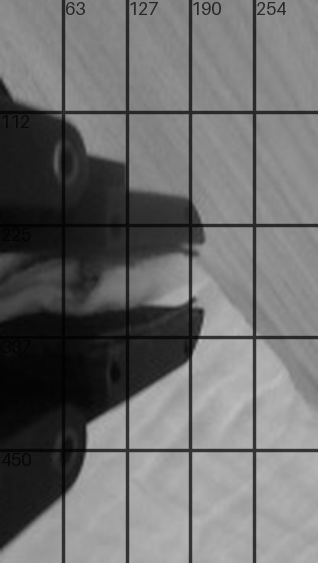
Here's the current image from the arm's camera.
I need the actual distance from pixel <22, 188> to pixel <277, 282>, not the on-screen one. Approximately 0.087 metres.
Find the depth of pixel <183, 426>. Approximately 0.106 metres.
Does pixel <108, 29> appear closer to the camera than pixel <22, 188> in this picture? No.
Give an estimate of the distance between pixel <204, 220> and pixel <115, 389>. Approximately 0.057 metres.
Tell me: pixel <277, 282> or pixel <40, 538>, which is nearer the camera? Pixel <40, 538>.
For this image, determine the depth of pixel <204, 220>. Approximately 0.123 metres.
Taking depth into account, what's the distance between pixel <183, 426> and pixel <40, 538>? Approximately 0.030 metres.
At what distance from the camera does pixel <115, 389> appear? Approximately 0.076 metres.
